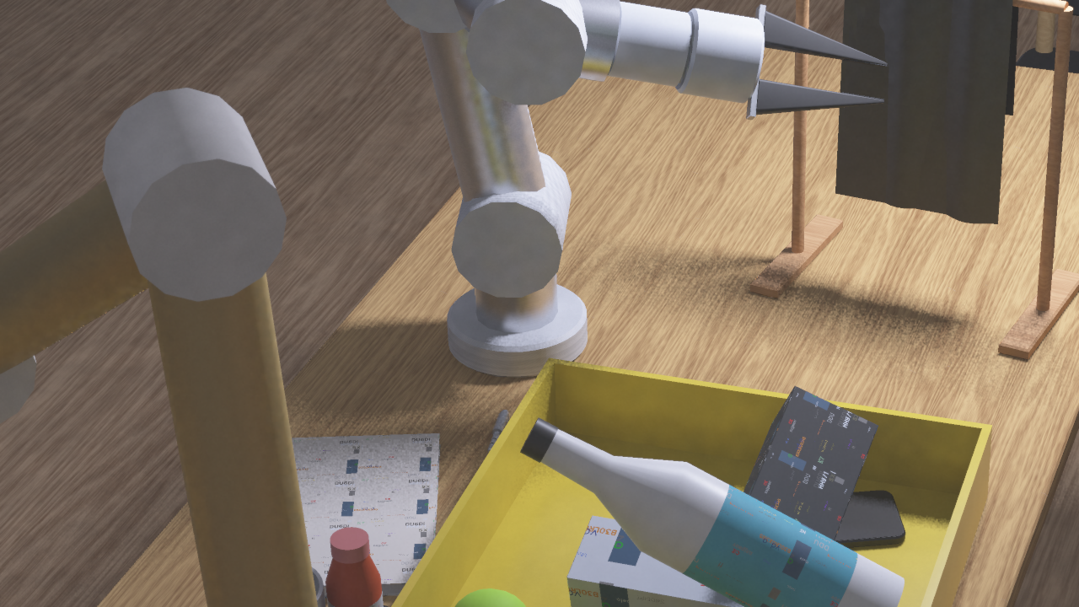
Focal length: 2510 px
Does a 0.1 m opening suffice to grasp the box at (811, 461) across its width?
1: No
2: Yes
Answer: 2
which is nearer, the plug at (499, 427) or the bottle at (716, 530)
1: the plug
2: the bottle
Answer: 2
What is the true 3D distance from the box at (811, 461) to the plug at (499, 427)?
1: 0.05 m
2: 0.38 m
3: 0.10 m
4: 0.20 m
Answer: 2
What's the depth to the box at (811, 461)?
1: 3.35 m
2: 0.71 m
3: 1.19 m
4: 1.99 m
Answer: 4
